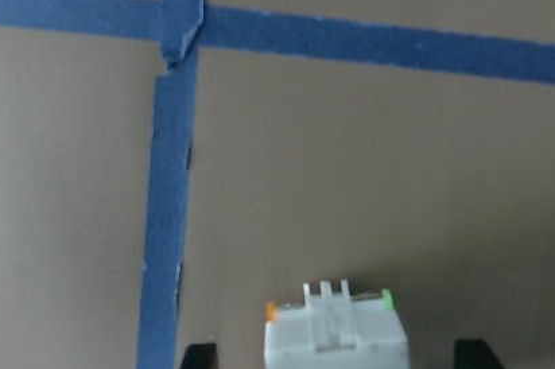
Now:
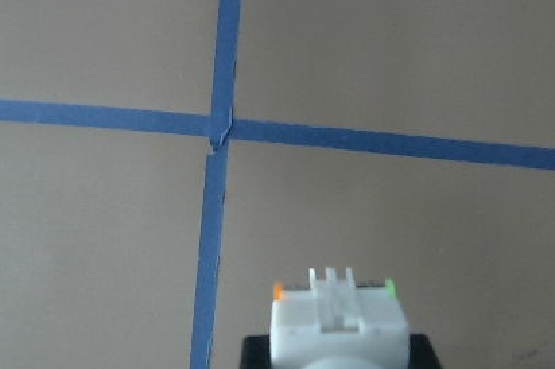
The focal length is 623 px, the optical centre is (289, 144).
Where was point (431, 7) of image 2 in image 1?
out of view
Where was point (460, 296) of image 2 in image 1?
out of view
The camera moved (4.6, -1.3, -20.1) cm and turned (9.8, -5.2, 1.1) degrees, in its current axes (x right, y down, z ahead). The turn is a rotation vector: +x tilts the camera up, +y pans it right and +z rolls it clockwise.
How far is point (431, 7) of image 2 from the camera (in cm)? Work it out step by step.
In image 1: out of view, so can't triangulate
Depth ~ 28.0 cm
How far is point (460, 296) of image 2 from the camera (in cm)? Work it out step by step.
In image 1: out of view, so can't triangulate
Depth ~ 28.6 cm
